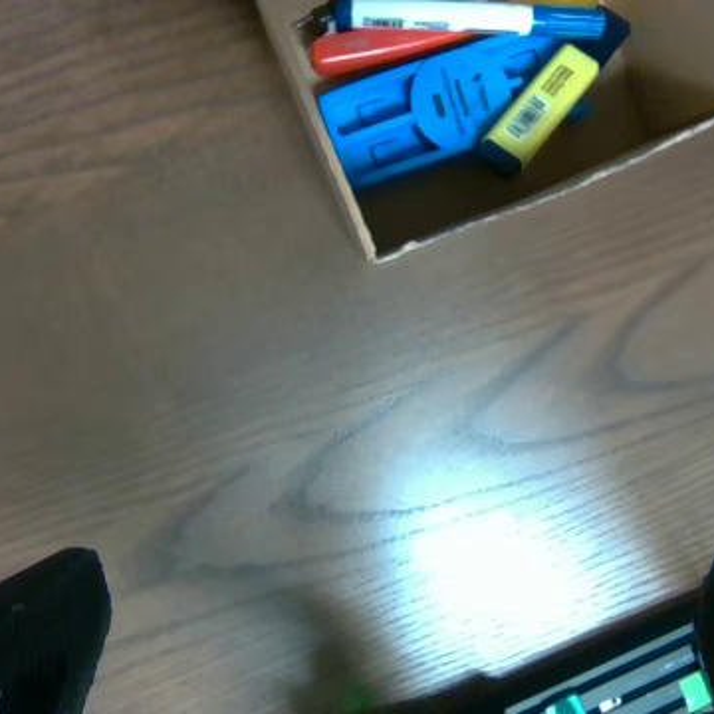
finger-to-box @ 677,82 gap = 0.333 m
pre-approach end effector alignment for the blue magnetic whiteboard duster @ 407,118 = right 0.005 m, up 0.036 m
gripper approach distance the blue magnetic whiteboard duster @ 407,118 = 0.292 m
